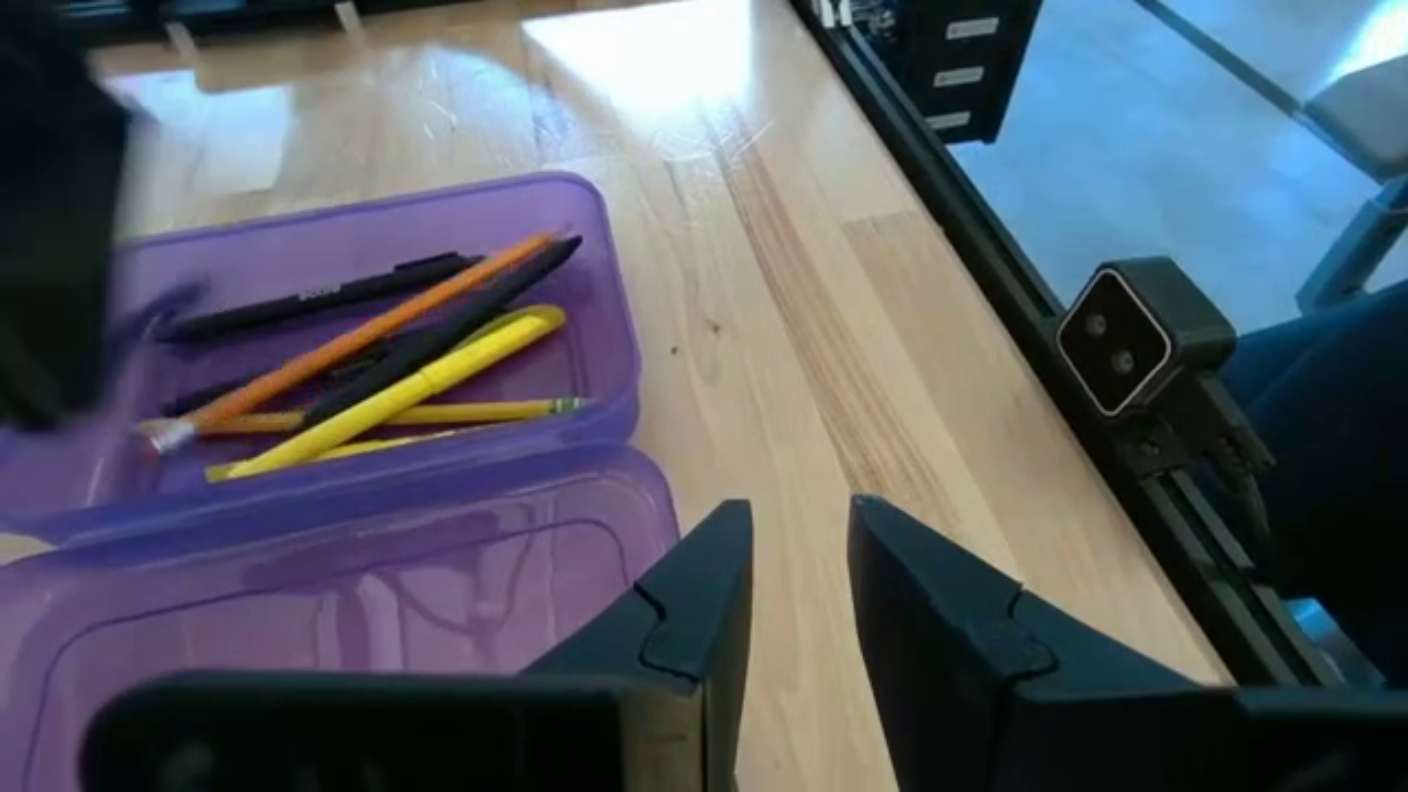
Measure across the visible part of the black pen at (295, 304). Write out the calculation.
Real size ≈ 14.4 cm
Opposite edges: (159, 340), (481, 257)
Apparent size = sqrt((481 - 159)^2 + (340 - 257)^2) = 333 px
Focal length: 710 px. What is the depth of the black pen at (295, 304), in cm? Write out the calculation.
Distance from the camera = focal length * real size / apparent size = 710 * 14.4 / 333 = 30.7 cm
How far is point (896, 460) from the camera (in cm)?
27.6
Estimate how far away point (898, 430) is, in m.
0.285
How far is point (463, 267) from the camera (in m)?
0.325
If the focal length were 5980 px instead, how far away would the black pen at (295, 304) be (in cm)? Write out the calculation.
Distance from the camera = focal length * real size / apparent size = 5980 * 14.4 / 333 = 258.6 cm
